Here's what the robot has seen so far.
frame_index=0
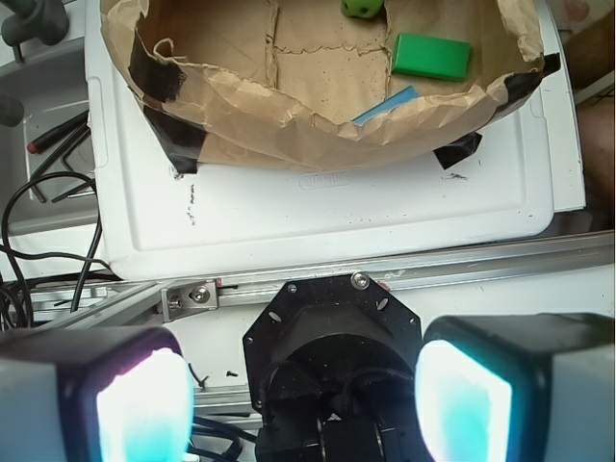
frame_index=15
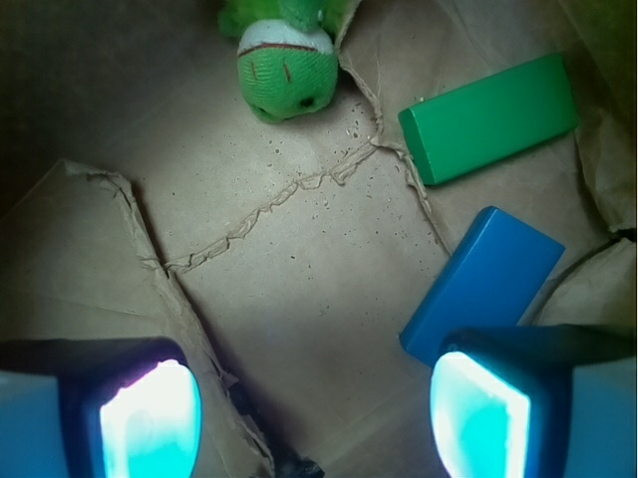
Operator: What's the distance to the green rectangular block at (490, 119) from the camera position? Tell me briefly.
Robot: That's 12.8cm.
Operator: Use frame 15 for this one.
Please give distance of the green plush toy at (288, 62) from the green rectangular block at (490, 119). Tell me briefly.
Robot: Roughly 8.4cm.
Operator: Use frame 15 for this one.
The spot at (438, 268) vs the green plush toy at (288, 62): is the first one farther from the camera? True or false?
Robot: True
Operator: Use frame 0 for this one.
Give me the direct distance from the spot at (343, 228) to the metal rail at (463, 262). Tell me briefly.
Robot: My estimate is 12.4cm.
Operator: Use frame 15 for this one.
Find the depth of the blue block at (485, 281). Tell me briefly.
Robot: Roughly 13.0cm.
